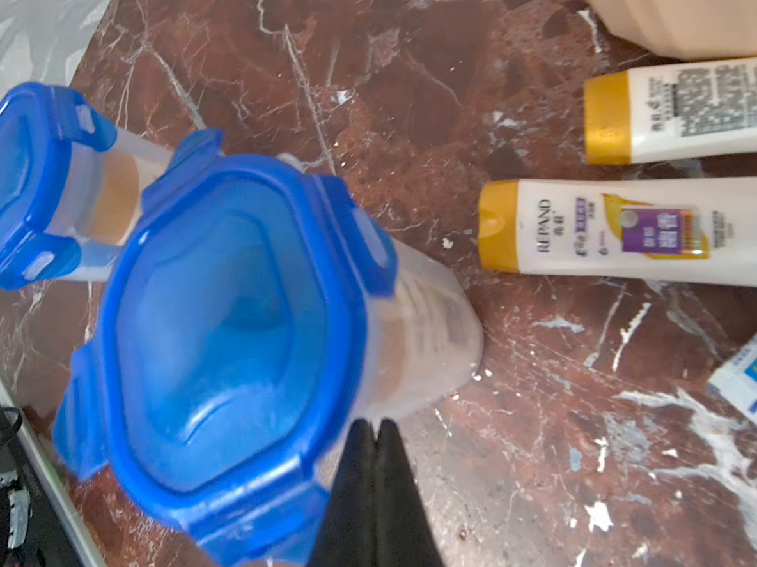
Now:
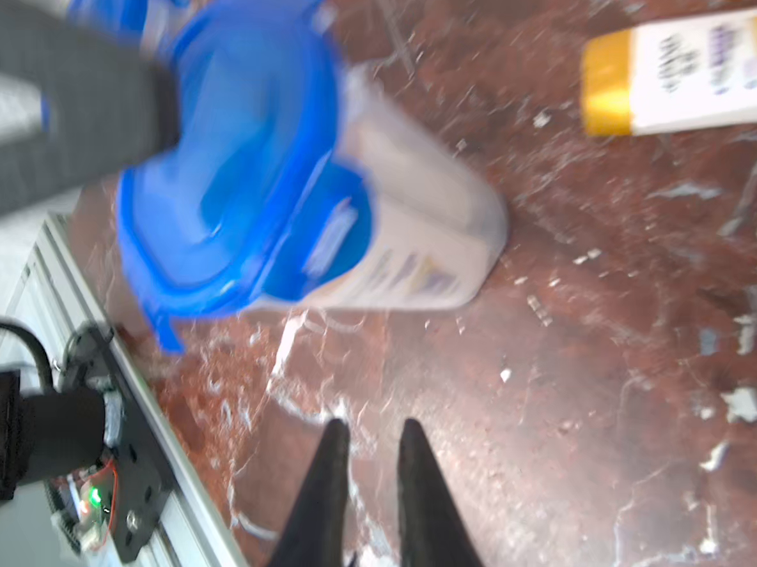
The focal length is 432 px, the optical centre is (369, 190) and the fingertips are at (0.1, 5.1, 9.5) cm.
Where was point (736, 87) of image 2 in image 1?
[592, 252]
